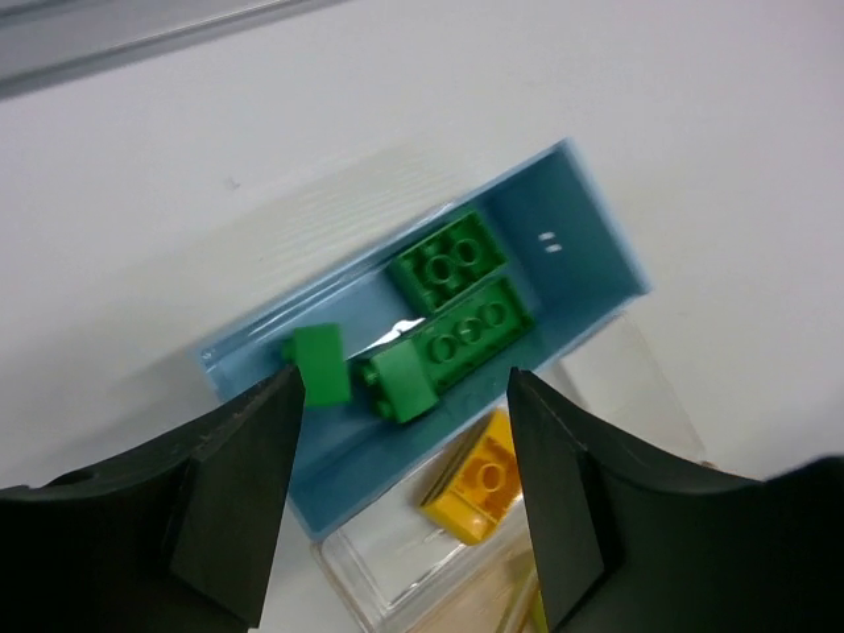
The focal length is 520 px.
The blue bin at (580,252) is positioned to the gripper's right.
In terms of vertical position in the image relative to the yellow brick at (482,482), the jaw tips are further up.
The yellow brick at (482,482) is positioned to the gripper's right.
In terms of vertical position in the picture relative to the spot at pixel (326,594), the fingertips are further up.
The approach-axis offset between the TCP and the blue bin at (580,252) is 3.6 inches.
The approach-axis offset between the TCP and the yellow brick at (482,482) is 0.5 inches.
